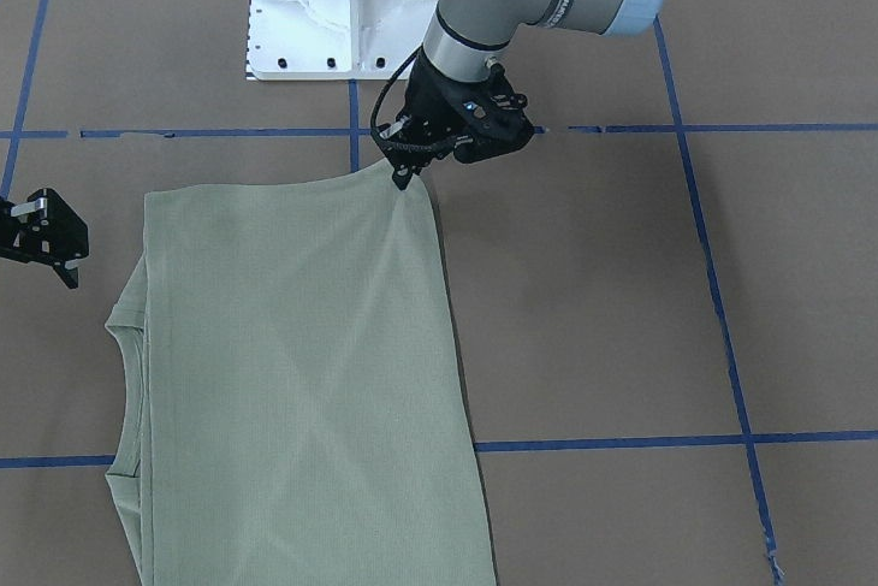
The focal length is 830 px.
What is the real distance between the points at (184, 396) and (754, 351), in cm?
60.8
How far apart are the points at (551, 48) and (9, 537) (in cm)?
84.3
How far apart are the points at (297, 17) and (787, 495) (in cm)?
80.5
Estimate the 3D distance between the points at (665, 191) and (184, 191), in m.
0.557
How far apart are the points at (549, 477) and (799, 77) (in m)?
0.640
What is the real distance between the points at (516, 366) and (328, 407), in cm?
20.3
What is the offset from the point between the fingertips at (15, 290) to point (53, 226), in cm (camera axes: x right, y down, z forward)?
6.6, -4.1, -7.9
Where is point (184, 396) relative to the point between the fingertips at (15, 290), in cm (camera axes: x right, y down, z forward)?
9.5, 9.7, 16.0
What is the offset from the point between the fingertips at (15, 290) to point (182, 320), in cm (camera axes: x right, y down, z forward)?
8.2, 2.0, 19.6
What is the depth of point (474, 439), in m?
0.835
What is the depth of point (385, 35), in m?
1.041
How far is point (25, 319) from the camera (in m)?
0.880
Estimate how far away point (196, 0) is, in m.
1.073
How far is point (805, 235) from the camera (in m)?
0.969
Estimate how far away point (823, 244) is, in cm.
96.5
